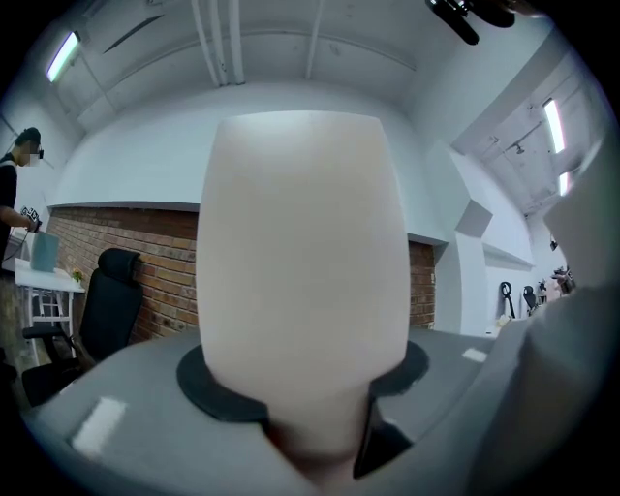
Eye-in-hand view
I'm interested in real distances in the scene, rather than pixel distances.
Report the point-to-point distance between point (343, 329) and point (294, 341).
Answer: 0.7 inches.
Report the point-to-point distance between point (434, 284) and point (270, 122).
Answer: 44.9 inches.
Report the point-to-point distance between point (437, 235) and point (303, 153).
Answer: 39.9 inches.
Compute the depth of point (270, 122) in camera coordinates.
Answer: 2.0 inches.
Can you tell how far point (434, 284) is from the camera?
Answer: 30.3 inches.
